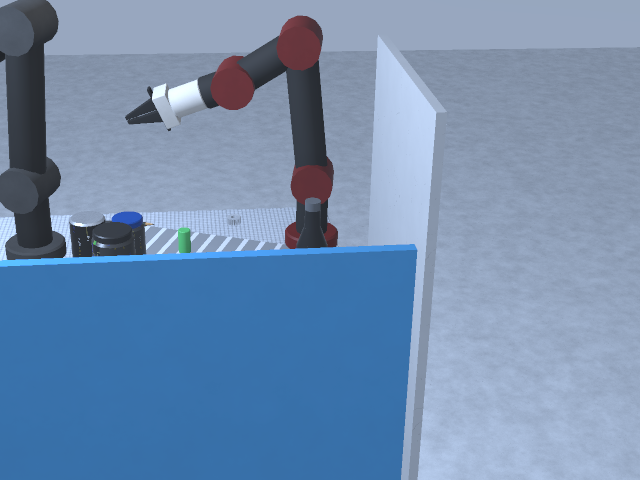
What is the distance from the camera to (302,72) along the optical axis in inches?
79.86

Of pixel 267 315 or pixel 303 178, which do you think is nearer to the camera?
pixel 267 315

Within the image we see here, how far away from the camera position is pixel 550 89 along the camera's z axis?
5.85 metres

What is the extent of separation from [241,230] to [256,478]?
0.77 m

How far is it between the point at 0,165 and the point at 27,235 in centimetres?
264.3

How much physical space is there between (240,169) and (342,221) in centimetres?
72.4

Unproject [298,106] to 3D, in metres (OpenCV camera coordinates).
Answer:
(-0.045, -0.278, 2.063)

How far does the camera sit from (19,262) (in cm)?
143.0

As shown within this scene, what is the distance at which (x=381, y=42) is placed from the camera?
2231mm

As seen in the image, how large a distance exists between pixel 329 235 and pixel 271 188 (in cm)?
222.3

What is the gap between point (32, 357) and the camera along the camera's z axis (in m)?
1.49

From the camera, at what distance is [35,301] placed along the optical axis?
4.752ft

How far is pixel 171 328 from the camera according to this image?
1.50 meters

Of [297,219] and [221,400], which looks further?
[297,219]

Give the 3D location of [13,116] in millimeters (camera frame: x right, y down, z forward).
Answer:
(-613, -247, 1979)

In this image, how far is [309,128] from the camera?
6.825ft
